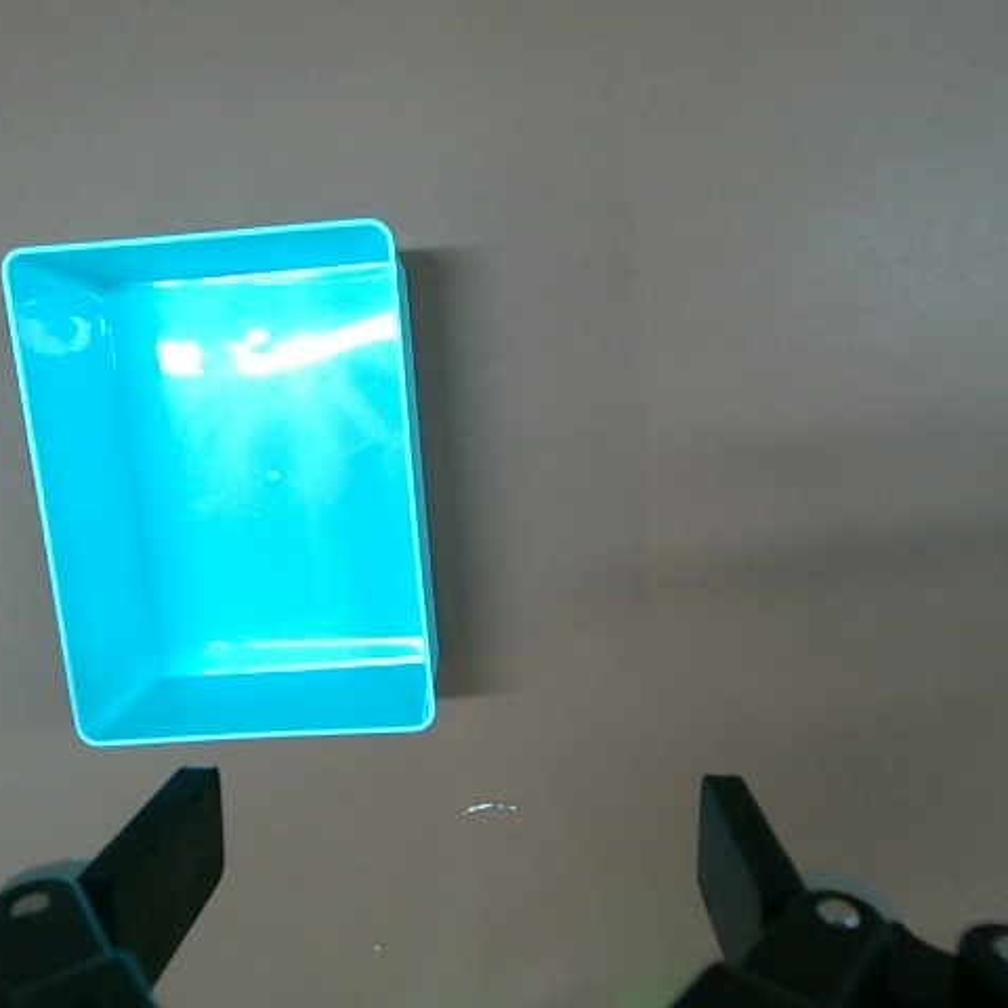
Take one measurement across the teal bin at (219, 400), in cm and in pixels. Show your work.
True span ≈ 32.7 cm
Edges: (200, 233), (242, 737)
Apparent span = sqrt((242 - 200)^2 + (737 - 233)^2) = 506 px
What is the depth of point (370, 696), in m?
0.582
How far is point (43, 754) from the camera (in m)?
0.652
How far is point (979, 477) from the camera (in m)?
0.592
